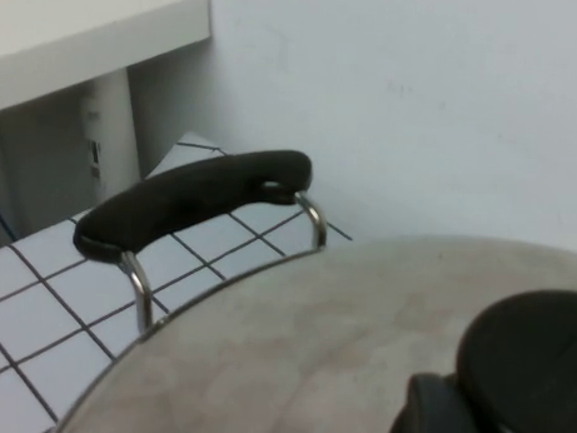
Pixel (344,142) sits 0.485 metres from the camera.
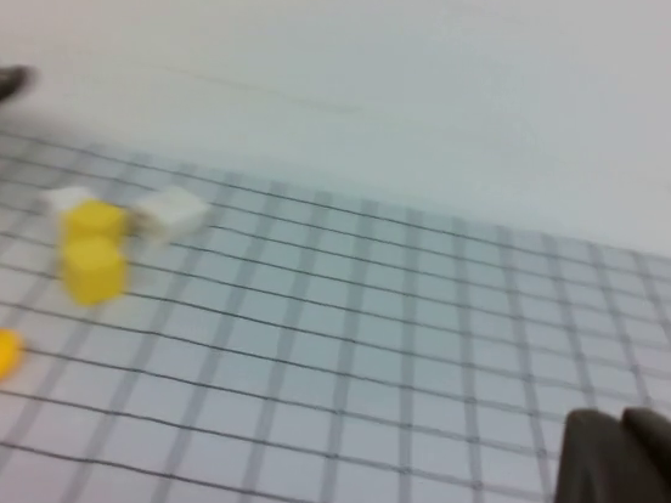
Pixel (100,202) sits 0.598 metres from the camera.
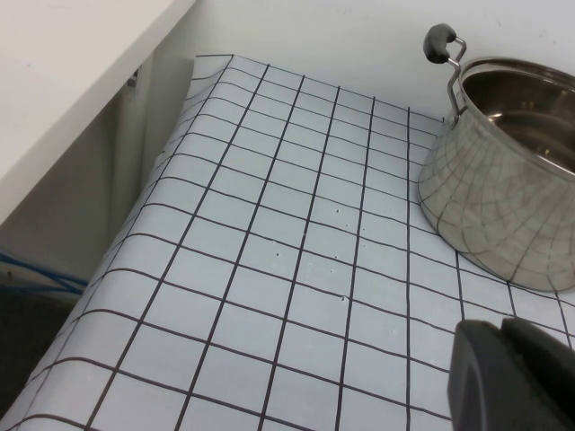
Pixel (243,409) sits 0.357 metres from the camera.
